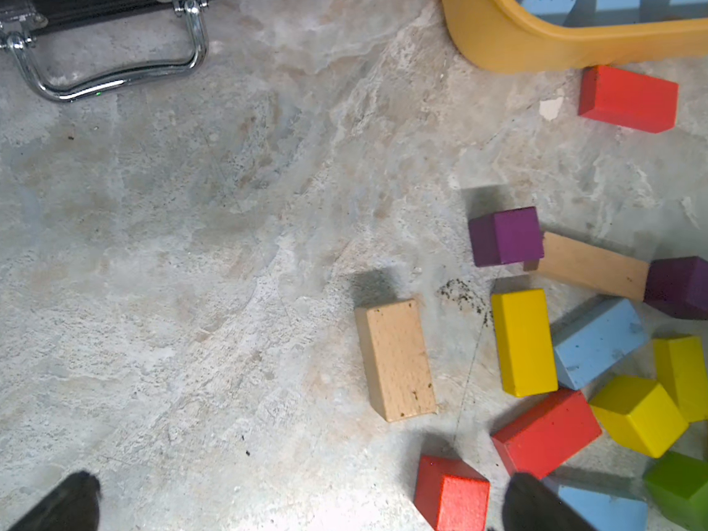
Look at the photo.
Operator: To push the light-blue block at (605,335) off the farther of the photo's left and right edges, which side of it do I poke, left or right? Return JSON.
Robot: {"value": "right"}
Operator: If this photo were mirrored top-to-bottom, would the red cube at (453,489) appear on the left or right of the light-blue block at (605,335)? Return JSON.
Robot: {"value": "left"}
